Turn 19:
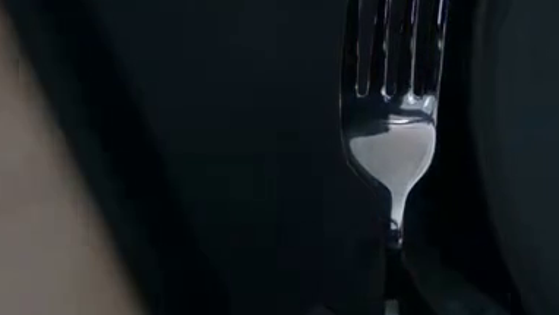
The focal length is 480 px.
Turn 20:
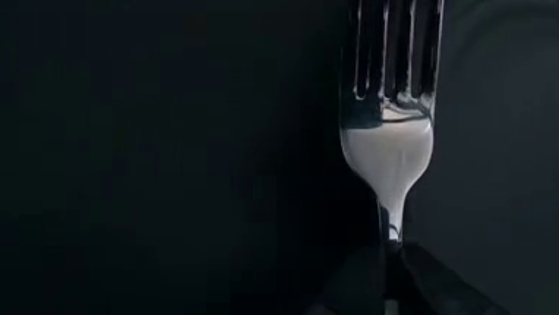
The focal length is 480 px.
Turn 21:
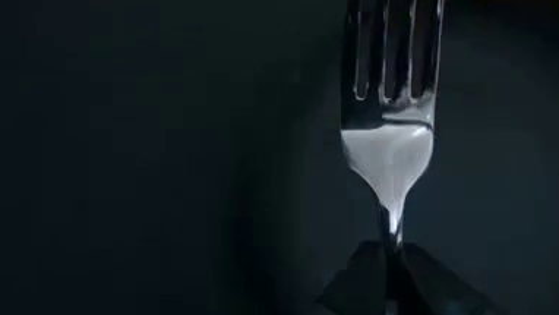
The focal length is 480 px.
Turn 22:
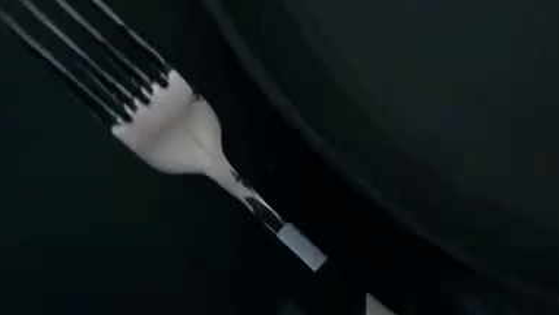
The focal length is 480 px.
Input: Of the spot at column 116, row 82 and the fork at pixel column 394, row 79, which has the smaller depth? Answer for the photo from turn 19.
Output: the fork at pixel column 394, row 79
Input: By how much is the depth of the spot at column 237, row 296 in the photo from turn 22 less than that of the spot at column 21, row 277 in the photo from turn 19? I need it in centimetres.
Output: 2.7cm
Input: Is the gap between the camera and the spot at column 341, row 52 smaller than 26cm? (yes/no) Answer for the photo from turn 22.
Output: yes
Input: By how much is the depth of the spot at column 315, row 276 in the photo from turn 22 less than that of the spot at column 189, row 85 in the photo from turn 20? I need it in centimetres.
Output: 2.0cm
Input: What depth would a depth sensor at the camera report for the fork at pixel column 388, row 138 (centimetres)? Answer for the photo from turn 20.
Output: 11.0cm
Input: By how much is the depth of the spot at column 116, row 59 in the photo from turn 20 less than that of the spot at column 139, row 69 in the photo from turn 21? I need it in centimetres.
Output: 8.9cm
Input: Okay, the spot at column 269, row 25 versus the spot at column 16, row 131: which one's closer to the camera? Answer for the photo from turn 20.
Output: the spot at column 16, row 131
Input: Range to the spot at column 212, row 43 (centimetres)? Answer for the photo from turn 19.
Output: 15.8cm
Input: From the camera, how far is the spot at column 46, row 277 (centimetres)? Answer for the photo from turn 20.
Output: 12.1cm
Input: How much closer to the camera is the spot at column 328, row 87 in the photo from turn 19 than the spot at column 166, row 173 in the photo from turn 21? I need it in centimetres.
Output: 5.3cm
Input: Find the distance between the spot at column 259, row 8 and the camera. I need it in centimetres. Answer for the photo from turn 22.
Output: 12.5cm
